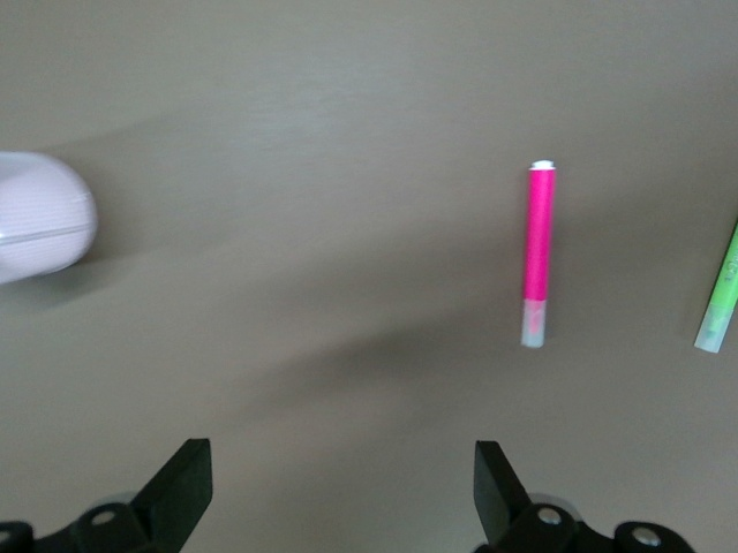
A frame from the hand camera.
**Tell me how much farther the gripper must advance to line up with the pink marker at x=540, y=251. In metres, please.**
About 0.148 m, forward only.

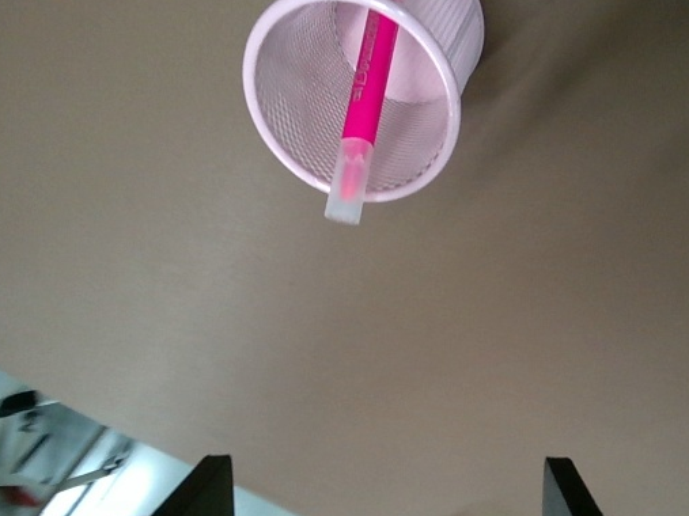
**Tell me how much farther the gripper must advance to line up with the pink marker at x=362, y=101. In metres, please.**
About 0.057 m, forward only.

